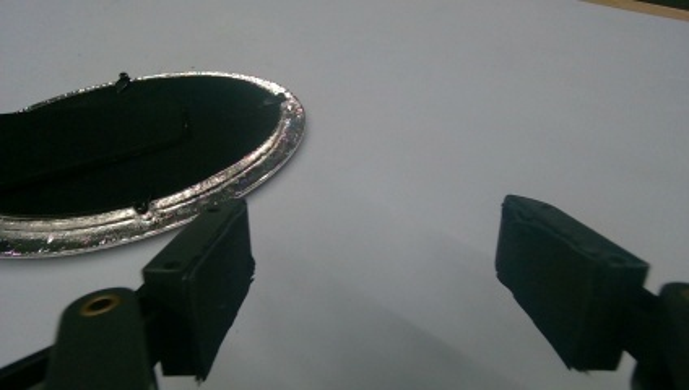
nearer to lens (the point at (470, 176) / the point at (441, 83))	the point at (470, 176)
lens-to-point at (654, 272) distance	0.14m
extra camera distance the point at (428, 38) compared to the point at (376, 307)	0.14m
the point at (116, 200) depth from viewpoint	0.15m
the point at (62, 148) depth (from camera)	0.17m
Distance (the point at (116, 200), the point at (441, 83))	0.20m
